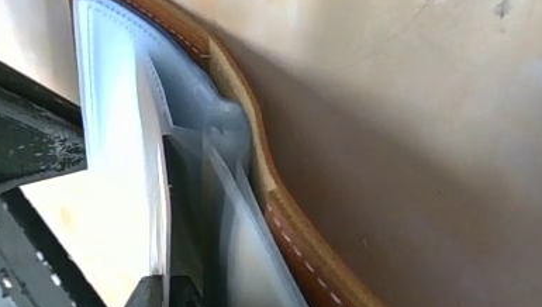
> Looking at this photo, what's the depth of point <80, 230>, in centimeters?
It's 24.8 cm away.
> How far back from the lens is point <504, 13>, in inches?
Point <504, 13> sits about 3.1 in away.
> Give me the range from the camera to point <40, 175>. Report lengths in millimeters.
That's 178 mm.
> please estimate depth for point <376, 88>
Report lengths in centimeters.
It's roughly 9.8 cm from the lens.
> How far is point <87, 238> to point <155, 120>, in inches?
Estimated: 5.1 in.
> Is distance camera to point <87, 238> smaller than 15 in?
yes
